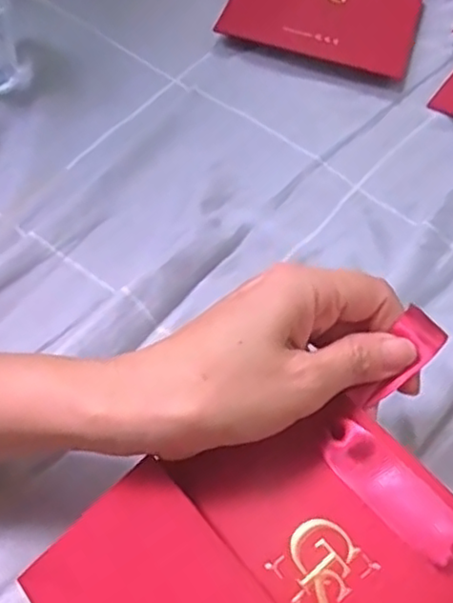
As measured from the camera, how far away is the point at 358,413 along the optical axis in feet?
0.810

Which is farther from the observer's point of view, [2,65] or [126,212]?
[2,65]

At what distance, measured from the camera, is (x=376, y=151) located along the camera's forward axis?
0.438 m

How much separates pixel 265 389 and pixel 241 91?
304 millimetres

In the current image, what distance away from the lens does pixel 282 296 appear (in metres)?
0.235

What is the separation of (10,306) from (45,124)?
0.461 ft

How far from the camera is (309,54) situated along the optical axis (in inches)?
18.91

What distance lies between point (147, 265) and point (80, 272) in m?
0.038

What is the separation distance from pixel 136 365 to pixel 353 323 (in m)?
0.088

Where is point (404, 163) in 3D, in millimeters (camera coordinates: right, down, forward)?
(118, -92, 434)

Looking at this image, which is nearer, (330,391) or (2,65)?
(330,391)

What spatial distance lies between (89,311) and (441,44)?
35.8 centimetres

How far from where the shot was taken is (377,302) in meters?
0.253

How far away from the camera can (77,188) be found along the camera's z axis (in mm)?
389

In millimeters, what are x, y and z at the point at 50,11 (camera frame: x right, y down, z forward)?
(-133, -219, 482)

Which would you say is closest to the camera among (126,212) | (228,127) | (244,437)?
(244,437)

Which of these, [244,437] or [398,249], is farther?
[398,249]

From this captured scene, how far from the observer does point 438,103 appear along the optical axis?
467 mm

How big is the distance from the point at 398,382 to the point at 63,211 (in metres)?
0.220

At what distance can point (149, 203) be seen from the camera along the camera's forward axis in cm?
38.4

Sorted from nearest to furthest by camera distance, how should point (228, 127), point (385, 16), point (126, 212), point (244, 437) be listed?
point (244, 437), point (126, 212), point (228, 127), point (385, 16)

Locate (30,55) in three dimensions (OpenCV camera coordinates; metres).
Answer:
(-0.137, -0.172, 0.447)

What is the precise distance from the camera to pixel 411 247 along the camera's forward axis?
389 mm
